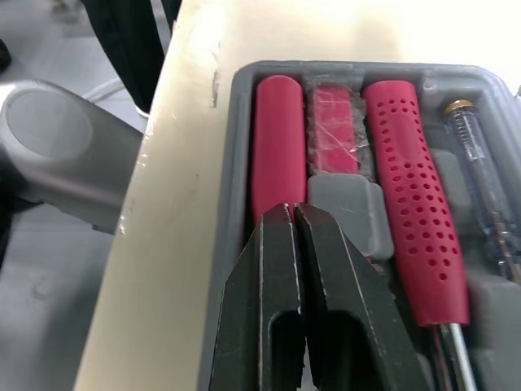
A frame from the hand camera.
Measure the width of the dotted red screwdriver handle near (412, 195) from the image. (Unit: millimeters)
20 millimeters.
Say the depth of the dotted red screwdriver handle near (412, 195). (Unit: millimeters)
108 millimeters.
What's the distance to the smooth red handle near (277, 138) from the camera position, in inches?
4.8 inches.
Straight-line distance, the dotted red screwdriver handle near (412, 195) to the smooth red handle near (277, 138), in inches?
2.1 inches.
